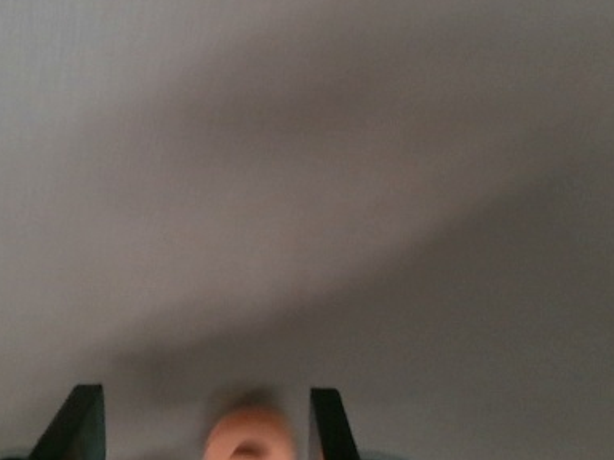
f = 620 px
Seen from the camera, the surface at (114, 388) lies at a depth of eighteen centimetres.
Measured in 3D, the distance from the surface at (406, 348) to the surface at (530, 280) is four centimetres.
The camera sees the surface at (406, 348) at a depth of eighteen centimetres.
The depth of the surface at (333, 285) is seventeen centimetres.
